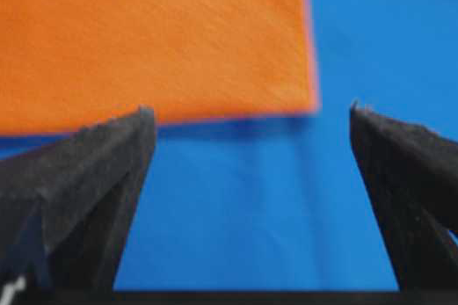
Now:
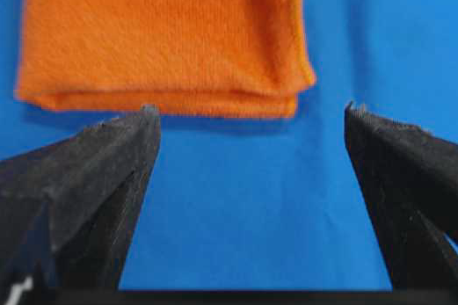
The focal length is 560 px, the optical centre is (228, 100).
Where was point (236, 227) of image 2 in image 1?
[177, 243]
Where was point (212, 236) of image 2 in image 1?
[154, 253]
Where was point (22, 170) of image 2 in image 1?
on the gripper
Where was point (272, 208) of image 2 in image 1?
[210, 222]
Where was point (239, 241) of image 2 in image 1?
[180, 256]
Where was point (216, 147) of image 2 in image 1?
[154, 168]
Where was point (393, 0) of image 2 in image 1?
[316, 12]
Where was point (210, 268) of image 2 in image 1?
[155, 283]
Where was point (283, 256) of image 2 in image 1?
[223, 266]
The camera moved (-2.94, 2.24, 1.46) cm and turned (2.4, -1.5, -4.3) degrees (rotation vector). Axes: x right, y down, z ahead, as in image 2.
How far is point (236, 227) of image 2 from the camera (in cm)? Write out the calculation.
Match in image 1: (177, 243)
Lens distortion: small
Without the rotation = (177, 243) rotated by (-2.4, 1.5, 4.3) degrees = (180, 264)
Disparity in x = 180 − 236 = -56 px
Pixels from centre = 180 − 228 = -48 px
Depth = (focal length × move right − pixels from centre × move ahead) ÷ disparity = (560 × (-2.94) − (-48) × 1.46) ÷ (-56) = (-1646.4 − (-70.08)) ÷ (-56) = -1576.32 ÷ (-56) = 28.1 cm
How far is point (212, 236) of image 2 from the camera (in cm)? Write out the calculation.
Match in image 1: (154, 253)
Lens distortion: small
Without the rotation = (154, 253) rotated by (-2.4, 1.5, 4.3) degrees = (156, 272)
Disparity in x = 156 − 212 = -56 px
Pixels from centre = 156 − 228 = -72 px
Depth = (focal length × move right − pixels from centre × move ahead) ÷ disparity = (560 × (-2.94) − (-72) × 1.46) ÷ (-56) = (-1646.4 − (-105.12)) ÷ (-56) = -1541.28 ÷ (-56) = 27.5 cm
